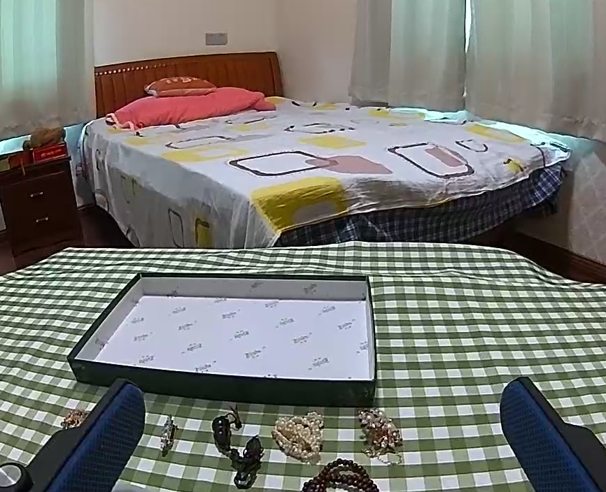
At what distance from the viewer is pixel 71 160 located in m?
2.326

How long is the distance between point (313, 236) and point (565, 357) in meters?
0.580

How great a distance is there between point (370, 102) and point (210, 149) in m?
1.411

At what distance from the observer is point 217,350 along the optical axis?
1.592 feet

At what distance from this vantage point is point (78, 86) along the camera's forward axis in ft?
7.290

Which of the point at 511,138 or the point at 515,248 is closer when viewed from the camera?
the point at 511,138

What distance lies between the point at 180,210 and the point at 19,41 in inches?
78.01

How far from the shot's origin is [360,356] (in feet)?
1.535

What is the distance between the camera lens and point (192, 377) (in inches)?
15.75

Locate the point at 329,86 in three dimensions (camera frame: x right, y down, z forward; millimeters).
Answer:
(173, -1075, 2754)

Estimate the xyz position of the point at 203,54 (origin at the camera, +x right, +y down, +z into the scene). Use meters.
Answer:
(-0.714, -1.354, 2.783)

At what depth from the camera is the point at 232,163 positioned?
1086 mm

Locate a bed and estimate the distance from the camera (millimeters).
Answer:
(324, 169), 1004 millimeters

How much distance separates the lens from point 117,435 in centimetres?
9.2

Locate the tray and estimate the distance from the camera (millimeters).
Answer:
[93,354], 452 millimeters

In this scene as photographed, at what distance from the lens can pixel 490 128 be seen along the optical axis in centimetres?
171.9

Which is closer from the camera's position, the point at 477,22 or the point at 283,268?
the point at 283,268

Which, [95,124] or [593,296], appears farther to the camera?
[95,124]

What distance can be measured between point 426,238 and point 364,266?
1.650 ft
